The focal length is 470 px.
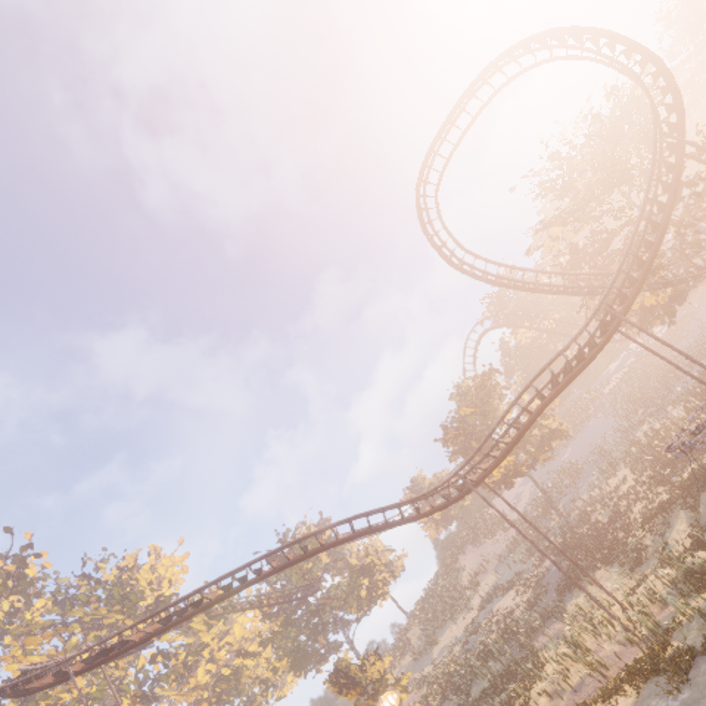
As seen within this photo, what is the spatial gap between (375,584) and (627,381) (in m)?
43.8

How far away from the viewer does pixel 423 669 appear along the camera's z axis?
42.7 meters

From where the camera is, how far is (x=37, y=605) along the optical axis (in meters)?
49.0

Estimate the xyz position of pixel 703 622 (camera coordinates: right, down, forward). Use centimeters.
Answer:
(1152, 889, 1461)

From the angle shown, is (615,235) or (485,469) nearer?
(485,469)

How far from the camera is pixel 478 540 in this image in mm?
61198

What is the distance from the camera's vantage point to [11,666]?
3919 cm

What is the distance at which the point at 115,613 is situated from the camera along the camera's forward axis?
4415 cm

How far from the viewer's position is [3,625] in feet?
151

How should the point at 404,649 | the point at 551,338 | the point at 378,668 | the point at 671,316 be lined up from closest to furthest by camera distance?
the point at 378,668, the point at 671,316, the point at 404,649, the point at 551,338

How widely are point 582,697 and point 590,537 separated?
1807cm

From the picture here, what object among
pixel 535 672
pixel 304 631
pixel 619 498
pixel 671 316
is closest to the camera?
pixel 535 672

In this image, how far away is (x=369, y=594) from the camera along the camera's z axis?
48173 mm

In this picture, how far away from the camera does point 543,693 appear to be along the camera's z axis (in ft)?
61.7

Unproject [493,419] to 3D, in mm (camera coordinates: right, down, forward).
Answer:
(13078, 6401, 43415)

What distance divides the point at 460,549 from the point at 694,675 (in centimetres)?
5889

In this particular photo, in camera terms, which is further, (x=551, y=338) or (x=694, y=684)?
(x=551, y=338)

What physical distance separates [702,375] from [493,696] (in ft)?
99.5

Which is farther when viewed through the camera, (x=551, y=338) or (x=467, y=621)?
(x=551, y=338)

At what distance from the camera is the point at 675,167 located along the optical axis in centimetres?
2238

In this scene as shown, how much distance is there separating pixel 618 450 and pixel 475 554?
25.4 metres

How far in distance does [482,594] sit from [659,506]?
2648 centimetres

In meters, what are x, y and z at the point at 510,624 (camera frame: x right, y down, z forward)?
(11.03, 19.00, 31.09)
